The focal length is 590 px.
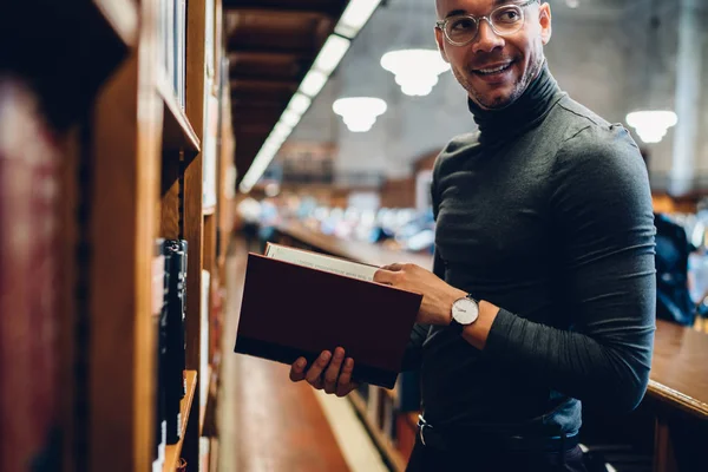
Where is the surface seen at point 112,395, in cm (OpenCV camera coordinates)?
(-20, 13, 48)

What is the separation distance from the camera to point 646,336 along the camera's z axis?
0.93 meters

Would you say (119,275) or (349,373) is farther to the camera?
(349,373)

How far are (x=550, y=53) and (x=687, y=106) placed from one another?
4902 mm

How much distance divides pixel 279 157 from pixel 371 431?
21.1 metres

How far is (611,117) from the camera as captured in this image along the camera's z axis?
20812 mm

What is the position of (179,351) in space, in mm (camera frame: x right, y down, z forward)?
(-278, 184, 950)

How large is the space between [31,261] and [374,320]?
2.24 feet

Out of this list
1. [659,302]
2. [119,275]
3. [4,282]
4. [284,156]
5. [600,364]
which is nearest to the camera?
[4,282]

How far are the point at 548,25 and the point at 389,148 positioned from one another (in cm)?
2206

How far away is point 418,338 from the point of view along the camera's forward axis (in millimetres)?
1332

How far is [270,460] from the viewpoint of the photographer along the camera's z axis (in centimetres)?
311

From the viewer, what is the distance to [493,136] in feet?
3.88

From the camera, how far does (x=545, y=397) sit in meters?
1.09

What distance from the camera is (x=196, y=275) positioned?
1341 mm

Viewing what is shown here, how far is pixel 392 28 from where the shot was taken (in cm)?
2158

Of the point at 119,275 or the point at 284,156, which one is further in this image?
the point at 284,156

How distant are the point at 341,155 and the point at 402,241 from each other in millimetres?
13124

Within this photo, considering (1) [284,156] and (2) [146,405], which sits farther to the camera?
(1) [284,156]

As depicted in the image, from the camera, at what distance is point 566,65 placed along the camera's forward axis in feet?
70.2

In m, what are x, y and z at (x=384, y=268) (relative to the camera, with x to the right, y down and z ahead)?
(0.06, 0.06, 1.11)

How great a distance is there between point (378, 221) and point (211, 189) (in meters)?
16.8

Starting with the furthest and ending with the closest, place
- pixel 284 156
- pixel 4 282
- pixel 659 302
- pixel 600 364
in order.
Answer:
1. pixel 284 156
2. pixel 659 302
3. pixel 600 364
4. pixel 4 282
